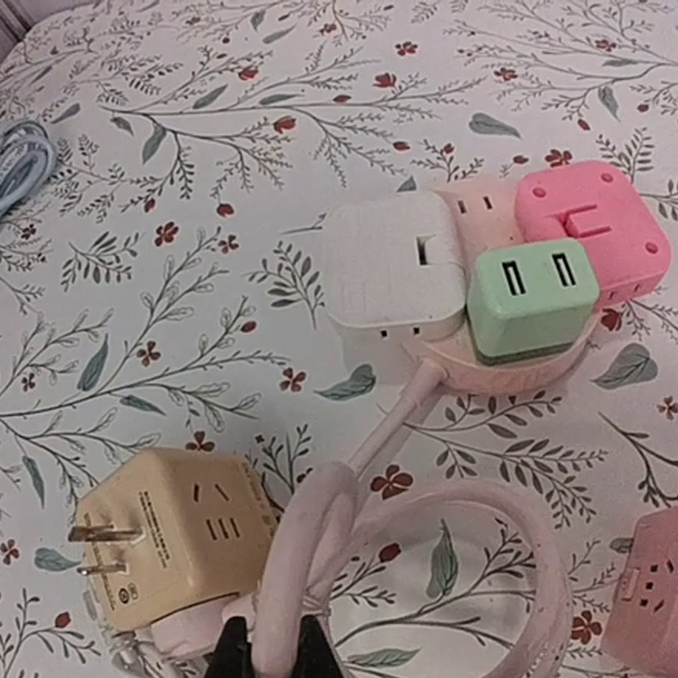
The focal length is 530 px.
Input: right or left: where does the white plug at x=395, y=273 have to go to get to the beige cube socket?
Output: Left
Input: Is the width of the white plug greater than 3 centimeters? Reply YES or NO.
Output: YES
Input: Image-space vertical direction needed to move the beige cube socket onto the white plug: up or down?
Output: Up
